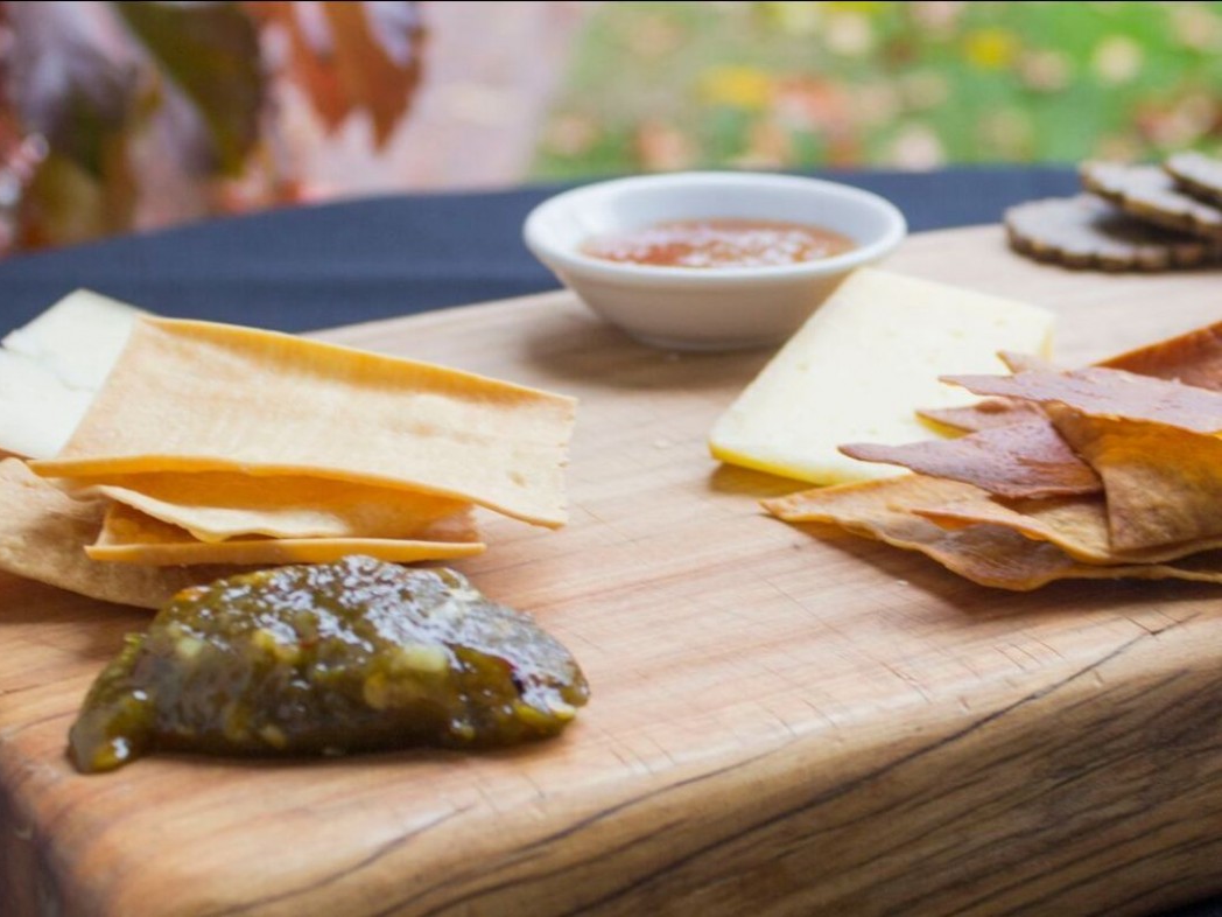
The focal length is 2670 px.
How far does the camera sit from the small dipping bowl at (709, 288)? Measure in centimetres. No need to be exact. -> about 62cm
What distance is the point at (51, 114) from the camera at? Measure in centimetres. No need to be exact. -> about 71cm
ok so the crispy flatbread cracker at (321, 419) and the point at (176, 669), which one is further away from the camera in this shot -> the crispy flatbread cracker at (321, 419)
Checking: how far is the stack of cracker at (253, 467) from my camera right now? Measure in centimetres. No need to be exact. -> about 50cm
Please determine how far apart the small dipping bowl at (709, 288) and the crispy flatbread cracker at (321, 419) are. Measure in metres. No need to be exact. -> about 0.13m
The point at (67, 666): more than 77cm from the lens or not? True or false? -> false
